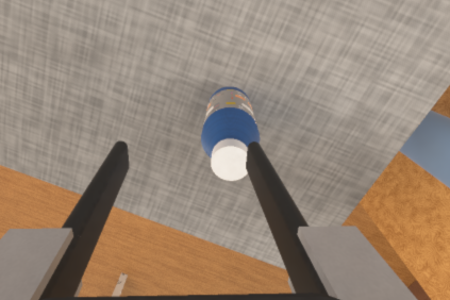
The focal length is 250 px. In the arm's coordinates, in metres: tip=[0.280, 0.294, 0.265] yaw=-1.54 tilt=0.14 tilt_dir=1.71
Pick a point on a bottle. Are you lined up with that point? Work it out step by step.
Bottle: pixel (229, 132)
Spot straight below the gripper: (210, 80)
Offset right in the picture ≈ 0.023 m
Offset up in the picture ≈ -0.017 m
Picture right, in the arm's axes = (cos(yaw), sin(yaw)) = (cos(-1.54), sin(-1.54)) = (0.031, -1.000)
Picture up, in the arm's axes = (-sin(yaw), cos(yaw)) = (1.000, 0.031)
Move = offset right * picture right + offset up * picture up = 0.023 * (0.031, -1.000) + (-0.017) * (1.000, 0.031) = (-0.016, -0.024) m
New position = tip + move = (0.280, 0.294) + (-0.016, -0.024) = (0.264, 0.270) m
Length of the move = sqrt((-0.016)^2 + (-0.024)^2) = 0.029 m
Lined up (within 0.02 m)? 0.029 >= 0.02, so no
